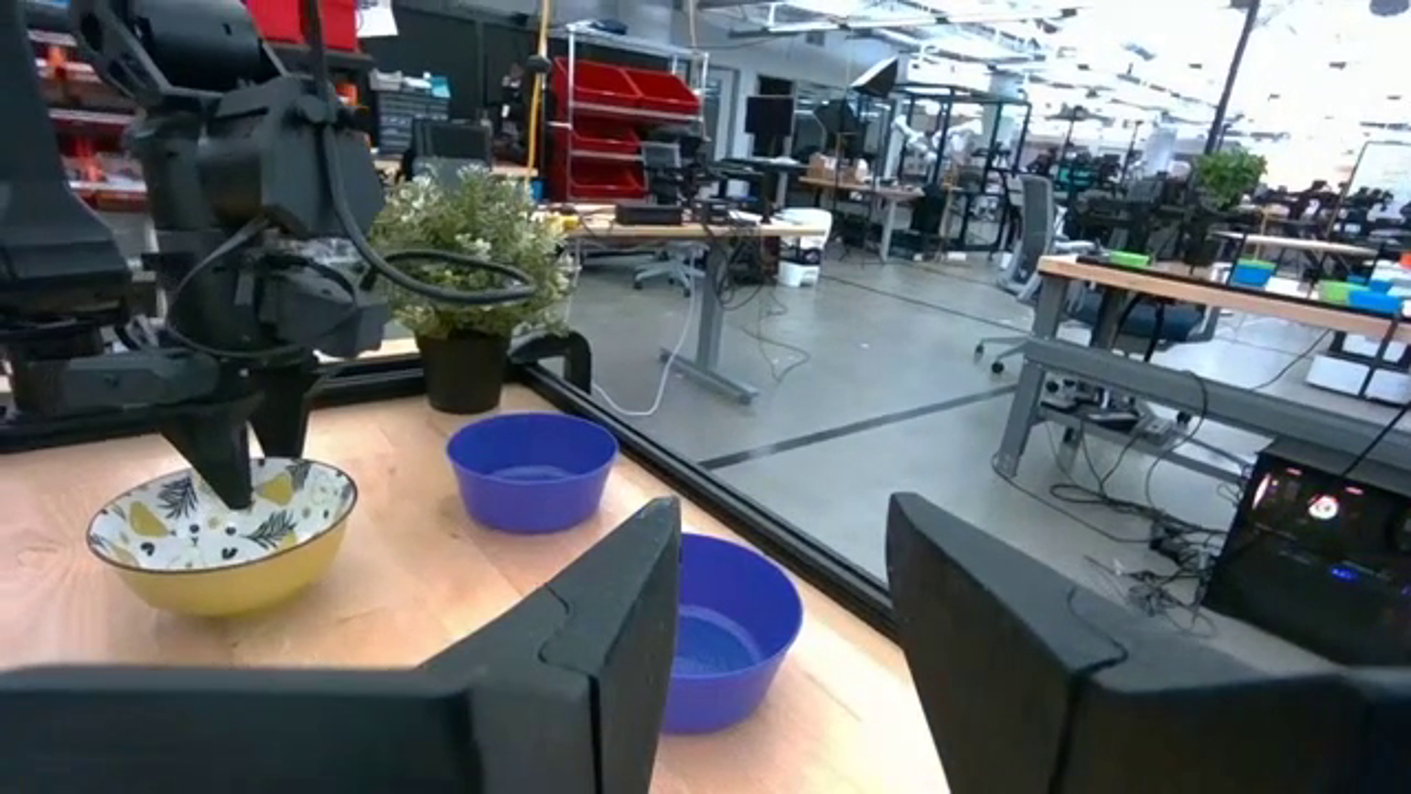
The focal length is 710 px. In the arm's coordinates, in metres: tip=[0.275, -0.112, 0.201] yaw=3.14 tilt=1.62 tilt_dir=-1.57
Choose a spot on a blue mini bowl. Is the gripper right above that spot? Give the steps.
Blue mini bowl: at (741, 605)
Going straight down, the gripper lands: below the picture
Error right in the picture: about 0.022 m
Error up in the picture: about 0.248 m
Picture right, in the arm's axes = (cos(yaw), sin(yaw)) = (cos(3.14), sin(3.14)) = (-1.000, 0.002)
Picture up, in the arm's axes = (-sin(yaw), cos(yaw)) = (-0.002, -1.000)
Move = error right * picture right + error up * picture up = 0.022 * (-1.000, 0.002) + 0.248 * (-0.002, -1.000) = (-0.022, -0.248) m
Target = tip + move = (0.275, -0.112) + (-0.022, -0.248) = (0.253, -0.360) m
Length of the move = sqrt((-0.022)^2 + (-0.248)^2) = 0.249 m
Lined up (within 0.02 m)? 0.249 >= 0.02, so no
